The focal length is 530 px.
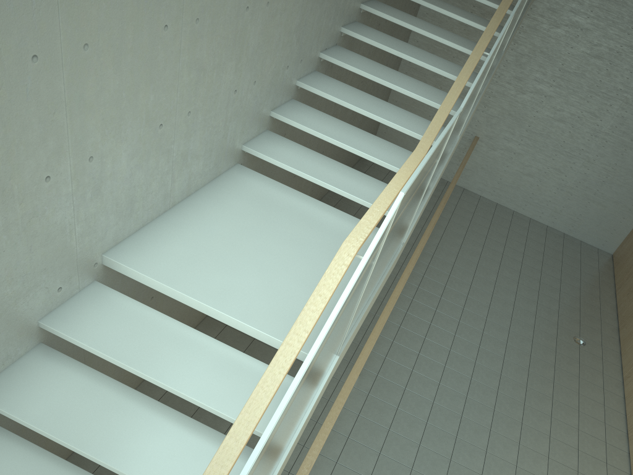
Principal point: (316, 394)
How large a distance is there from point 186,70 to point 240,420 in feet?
7.72

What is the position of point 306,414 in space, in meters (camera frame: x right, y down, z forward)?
(-0.06, 0.10, 2.84)

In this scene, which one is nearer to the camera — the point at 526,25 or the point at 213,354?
the point at 213,354

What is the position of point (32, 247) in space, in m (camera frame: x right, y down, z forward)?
(-1.40, -0.72, 2.59)

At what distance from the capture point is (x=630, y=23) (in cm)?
732

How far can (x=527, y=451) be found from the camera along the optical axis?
5348mm

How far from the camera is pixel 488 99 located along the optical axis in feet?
27.9

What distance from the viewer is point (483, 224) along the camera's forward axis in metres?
8.69

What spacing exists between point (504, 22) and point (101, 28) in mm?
7677

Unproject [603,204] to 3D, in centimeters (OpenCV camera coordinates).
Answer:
(483, -320, 884)

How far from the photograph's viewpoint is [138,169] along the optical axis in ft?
10.2

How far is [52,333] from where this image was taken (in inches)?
114

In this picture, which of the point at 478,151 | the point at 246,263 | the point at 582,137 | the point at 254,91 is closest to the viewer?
the point at 246,263

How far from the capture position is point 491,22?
438 cm

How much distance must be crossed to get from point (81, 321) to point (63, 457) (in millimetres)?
1384

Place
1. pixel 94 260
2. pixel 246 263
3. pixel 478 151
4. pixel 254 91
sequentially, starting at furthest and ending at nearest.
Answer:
pixel 478 151
pixel 254 91
pixel 246 263
pixel 94 260

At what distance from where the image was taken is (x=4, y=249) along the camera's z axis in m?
2.42

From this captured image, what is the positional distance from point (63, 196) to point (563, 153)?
8506 mm

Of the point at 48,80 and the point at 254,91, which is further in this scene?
the point at 254,91

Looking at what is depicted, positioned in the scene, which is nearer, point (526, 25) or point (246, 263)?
point (246, 263)

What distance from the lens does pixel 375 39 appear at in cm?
528

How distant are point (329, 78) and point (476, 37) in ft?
14.7

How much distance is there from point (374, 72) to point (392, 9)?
1273mm
